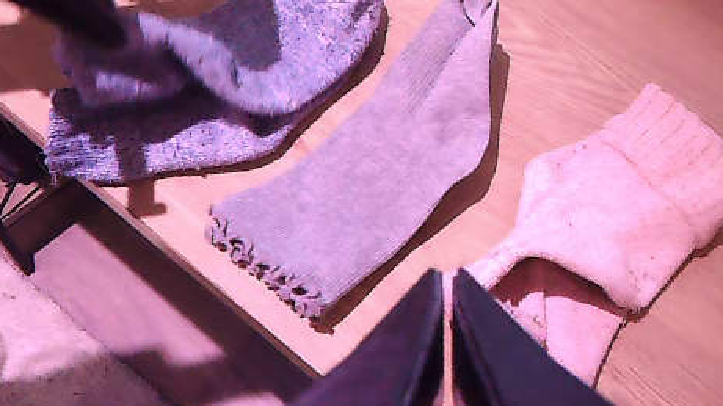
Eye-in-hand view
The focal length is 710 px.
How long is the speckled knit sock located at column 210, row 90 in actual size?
roughly 215 millimetres
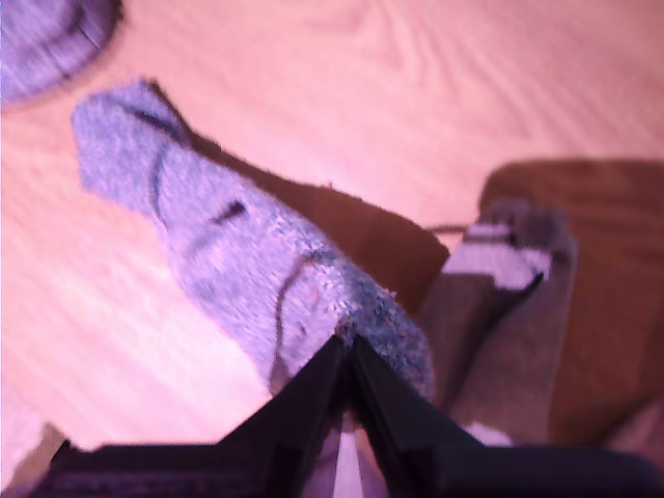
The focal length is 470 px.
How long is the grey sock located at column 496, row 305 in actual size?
roughly 94 millimetres
